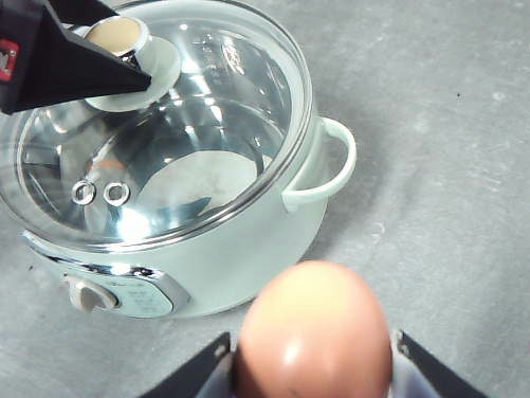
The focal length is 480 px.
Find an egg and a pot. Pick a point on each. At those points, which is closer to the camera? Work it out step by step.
Egg: pixel (312, 360), depth ≈ 10.9 cm
Pot: pixel (167, 203), depth ≈ 44.0 cm
Comparison: 10.9 < 44.0
Closer: egg
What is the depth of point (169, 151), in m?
0.470
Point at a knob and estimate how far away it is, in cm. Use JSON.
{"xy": [87, 295], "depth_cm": 33.1}
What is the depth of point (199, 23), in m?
0.397
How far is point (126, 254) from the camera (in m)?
0.297
